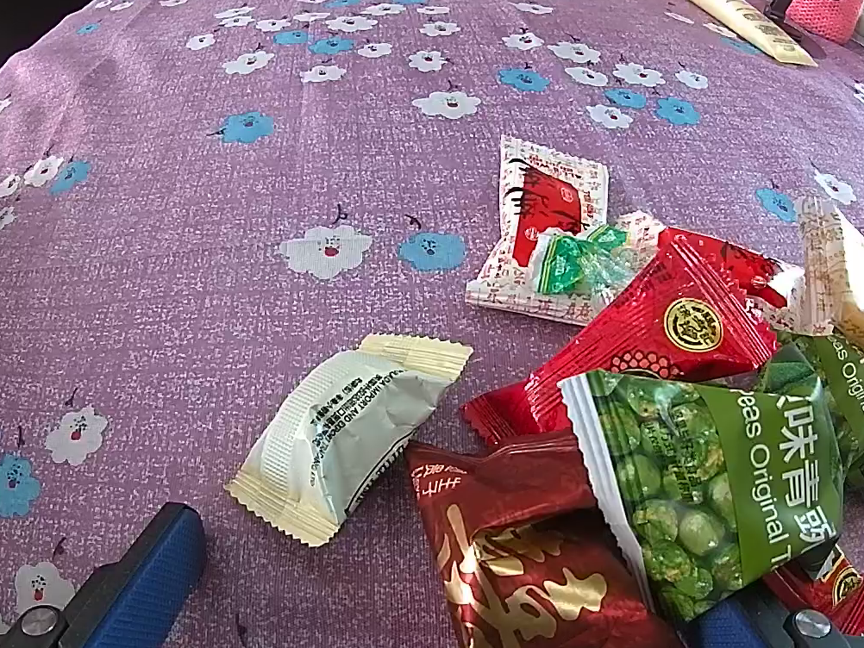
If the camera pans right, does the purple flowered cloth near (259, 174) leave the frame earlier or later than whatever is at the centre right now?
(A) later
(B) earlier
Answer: B
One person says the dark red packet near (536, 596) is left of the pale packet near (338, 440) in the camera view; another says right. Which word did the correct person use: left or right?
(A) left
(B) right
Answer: B
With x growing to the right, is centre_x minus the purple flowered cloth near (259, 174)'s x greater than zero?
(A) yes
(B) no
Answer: A
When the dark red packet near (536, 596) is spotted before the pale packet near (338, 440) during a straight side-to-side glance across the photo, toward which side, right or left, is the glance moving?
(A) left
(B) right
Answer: A
